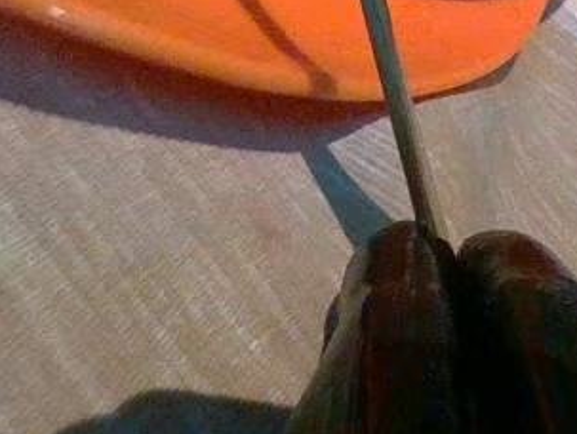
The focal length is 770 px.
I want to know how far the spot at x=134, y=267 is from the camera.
Roughly 98 millimeters
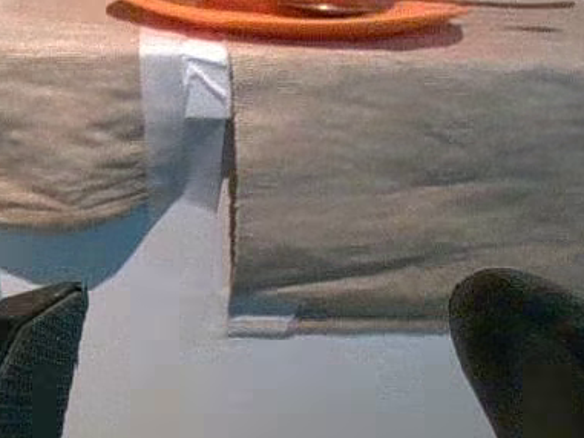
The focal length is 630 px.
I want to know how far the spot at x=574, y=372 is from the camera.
Roughly 75 millimeters
